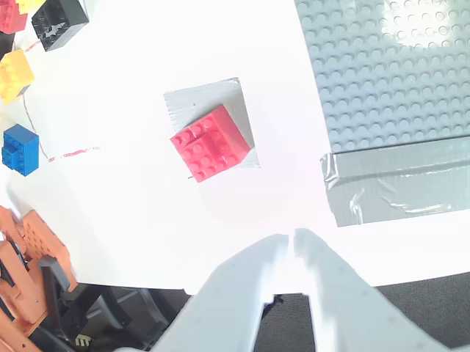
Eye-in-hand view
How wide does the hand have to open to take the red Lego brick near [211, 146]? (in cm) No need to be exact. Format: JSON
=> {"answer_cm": 4}
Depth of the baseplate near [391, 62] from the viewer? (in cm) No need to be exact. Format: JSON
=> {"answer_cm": 20}
